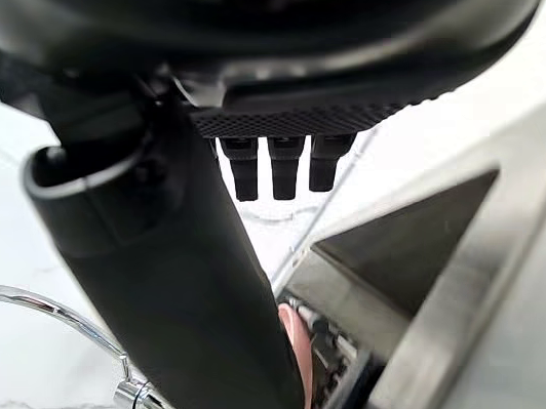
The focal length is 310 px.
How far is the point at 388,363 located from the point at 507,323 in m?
0.039

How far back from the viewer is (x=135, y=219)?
5.1cm

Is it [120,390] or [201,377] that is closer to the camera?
[201,377]

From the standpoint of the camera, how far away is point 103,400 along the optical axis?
493 mm

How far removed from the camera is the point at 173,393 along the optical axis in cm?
6.9

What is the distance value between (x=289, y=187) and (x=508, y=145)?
0.304 ft

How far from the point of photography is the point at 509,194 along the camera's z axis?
3.35 inches

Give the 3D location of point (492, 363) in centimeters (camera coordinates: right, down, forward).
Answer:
(4.3, 3.1, 6.0)

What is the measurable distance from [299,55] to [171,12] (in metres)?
0.019

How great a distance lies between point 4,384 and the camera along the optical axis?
1.578 ft

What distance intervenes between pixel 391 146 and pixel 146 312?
0.568 metres

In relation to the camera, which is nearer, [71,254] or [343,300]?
[71,254]

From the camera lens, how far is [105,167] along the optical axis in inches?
2.00

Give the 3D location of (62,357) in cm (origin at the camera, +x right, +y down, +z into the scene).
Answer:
(-35.5, 25.8, 49.6)

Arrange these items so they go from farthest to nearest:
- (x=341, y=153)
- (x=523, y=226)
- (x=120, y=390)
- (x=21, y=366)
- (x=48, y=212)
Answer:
(x=21, y=366), (x=120, y=390), (x=341, y=153), (x=523, y=226), (x=48, y=212)

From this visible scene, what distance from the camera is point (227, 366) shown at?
0.225 ft

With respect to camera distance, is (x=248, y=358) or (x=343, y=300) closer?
(x=248, y=358)

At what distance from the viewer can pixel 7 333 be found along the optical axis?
0.489m

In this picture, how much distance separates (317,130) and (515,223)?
2.11 inches

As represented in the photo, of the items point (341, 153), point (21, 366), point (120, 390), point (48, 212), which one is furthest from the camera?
point (21, 366)

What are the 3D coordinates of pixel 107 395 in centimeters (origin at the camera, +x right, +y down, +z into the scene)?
(-27.9, 32.2, 49.5)

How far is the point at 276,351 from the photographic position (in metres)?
0.074

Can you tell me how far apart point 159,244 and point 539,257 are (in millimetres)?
76
